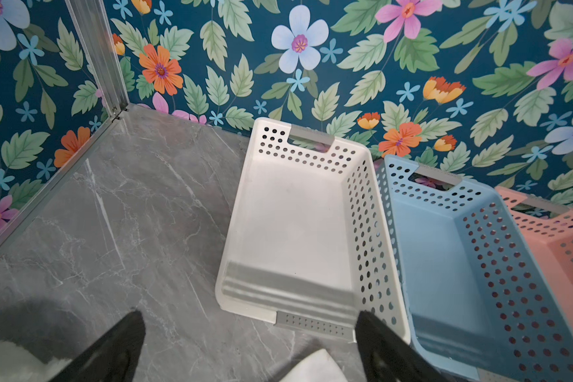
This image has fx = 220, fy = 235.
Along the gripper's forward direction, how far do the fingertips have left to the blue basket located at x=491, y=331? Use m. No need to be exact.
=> 0.15
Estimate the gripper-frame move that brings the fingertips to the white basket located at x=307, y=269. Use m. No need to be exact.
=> 0.08 right; 0.15 down; 0.19 forward
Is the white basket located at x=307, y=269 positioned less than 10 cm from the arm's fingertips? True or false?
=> False
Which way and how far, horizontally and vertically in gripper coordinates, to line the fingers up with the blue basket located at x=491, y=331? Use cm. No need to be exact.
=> 35 right; 23 down
